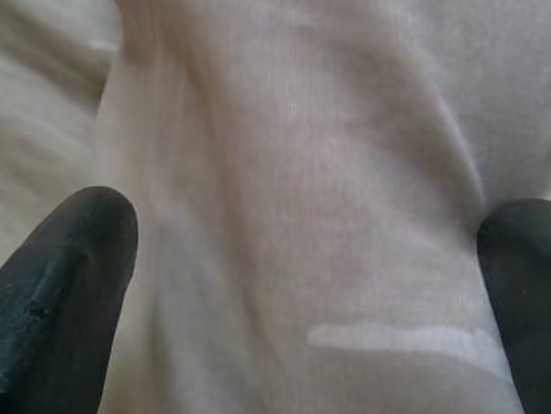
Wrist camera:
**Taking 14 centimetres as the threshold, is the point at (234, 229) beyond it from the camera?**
no

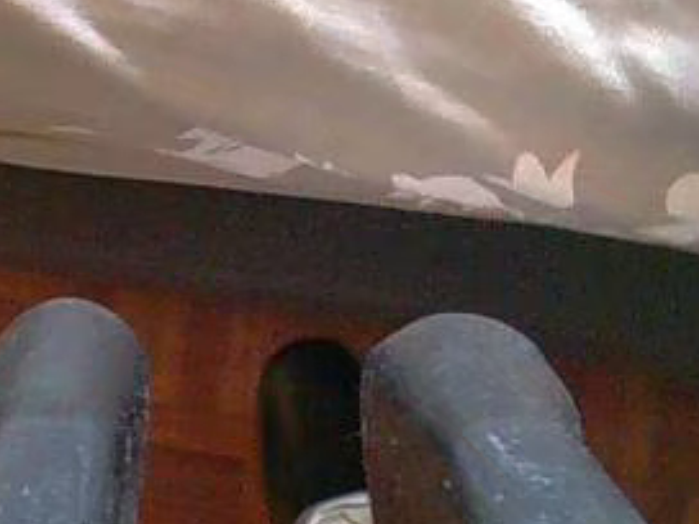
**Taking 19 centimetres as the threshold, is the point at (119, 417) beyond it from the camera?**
no

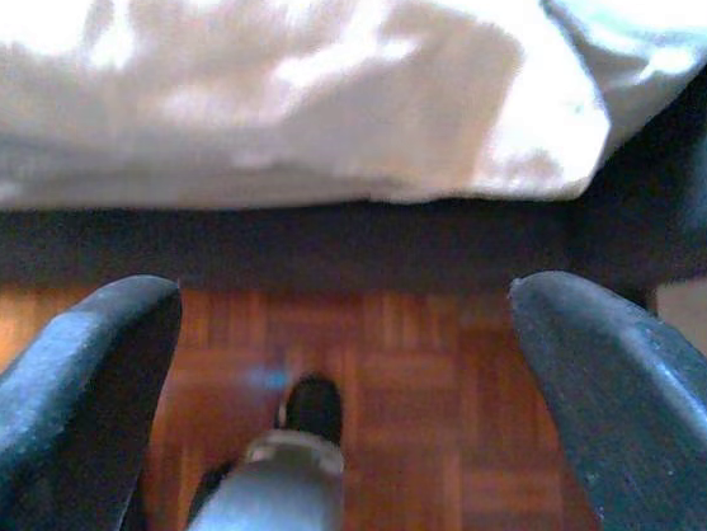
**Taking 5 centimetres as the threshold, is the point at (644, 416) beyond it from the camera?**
yes

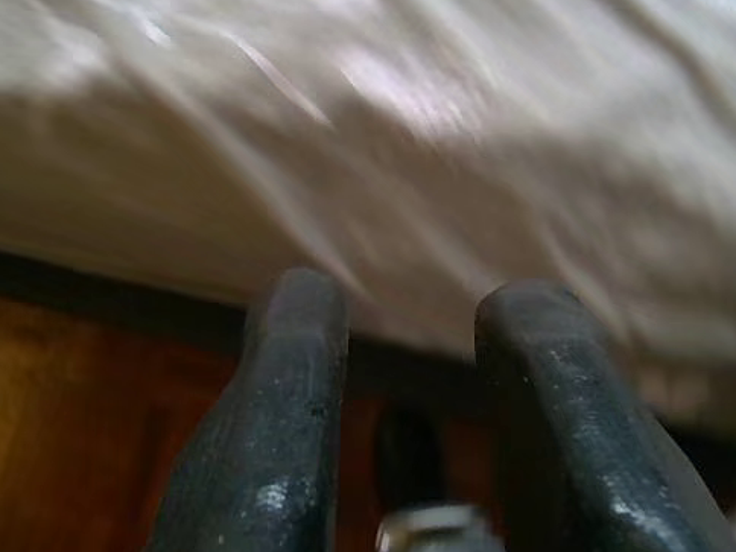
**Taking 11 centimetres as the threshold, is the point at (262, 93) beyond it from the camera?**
yes

